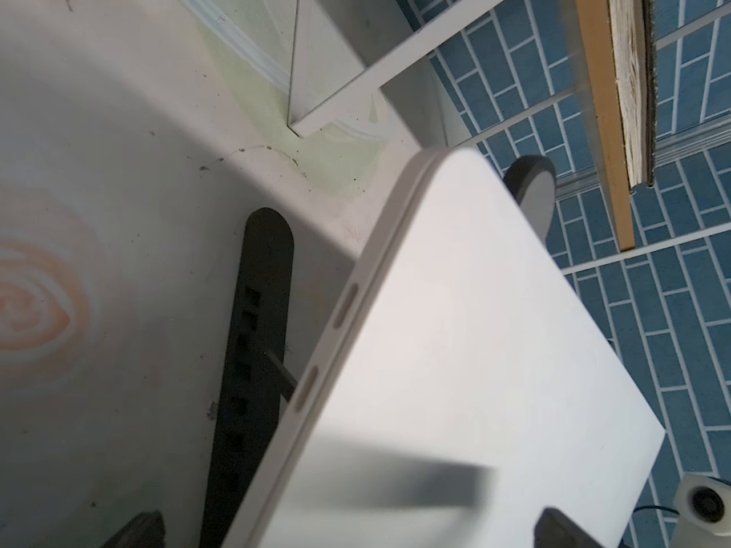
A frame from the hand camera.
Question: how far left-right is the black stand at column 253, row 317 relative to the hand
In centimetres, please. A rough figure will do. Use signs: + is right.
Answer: -4

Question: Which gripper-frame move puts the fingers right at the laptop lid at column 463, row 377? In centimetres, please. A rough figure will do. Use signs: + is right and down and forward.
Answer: 3, -3, 1

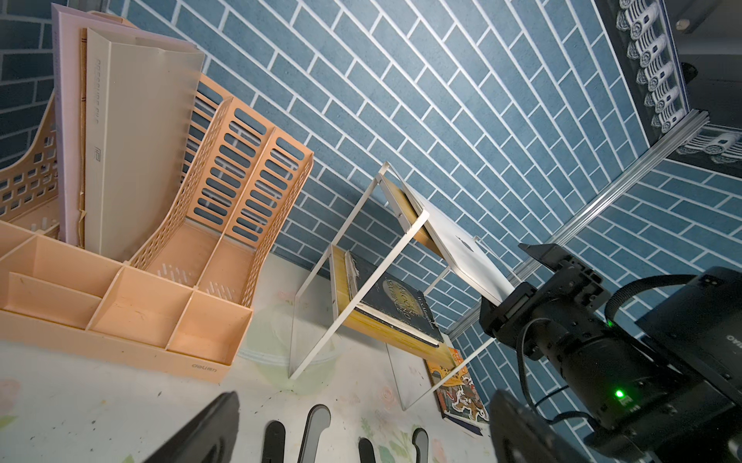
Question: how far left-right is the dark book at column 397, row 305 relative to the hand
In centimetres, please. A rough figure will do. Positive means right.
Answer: 6

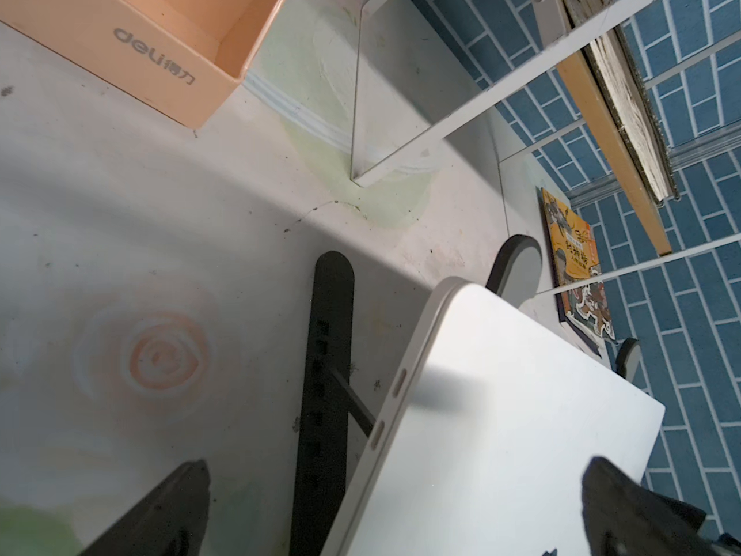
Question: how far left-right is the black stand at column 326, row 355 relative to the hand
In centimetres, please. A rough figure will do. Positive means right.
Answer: -4

